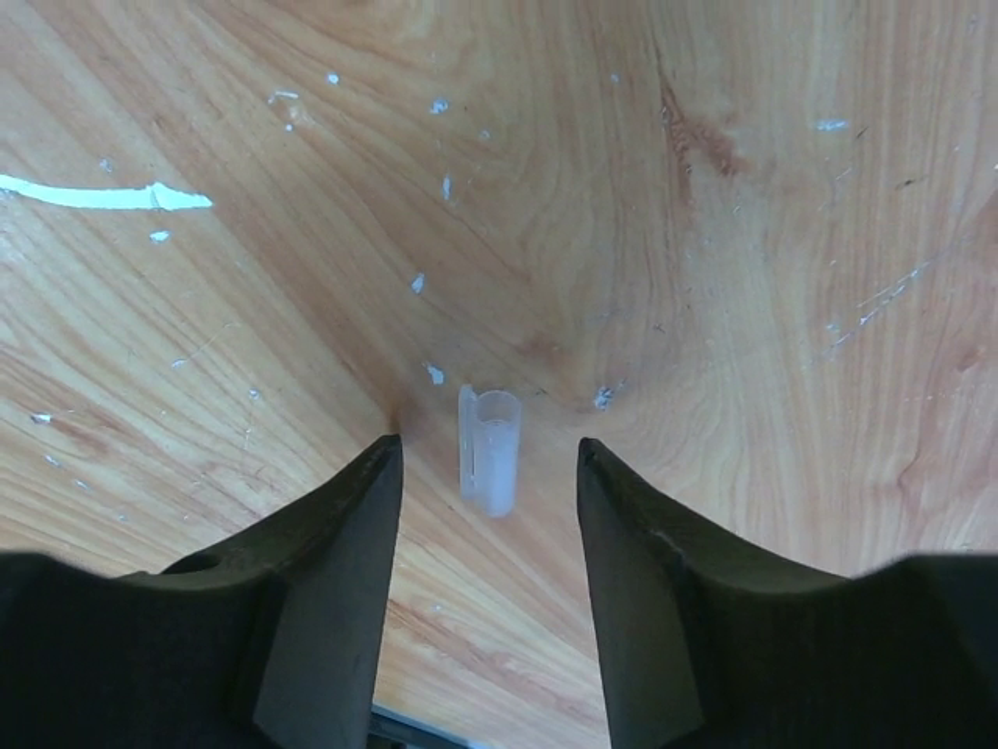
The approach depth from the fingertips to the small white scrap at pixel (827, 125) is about 1.9 cm.
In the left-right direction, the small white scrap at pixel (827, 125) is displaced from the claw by 6.5 cm right.
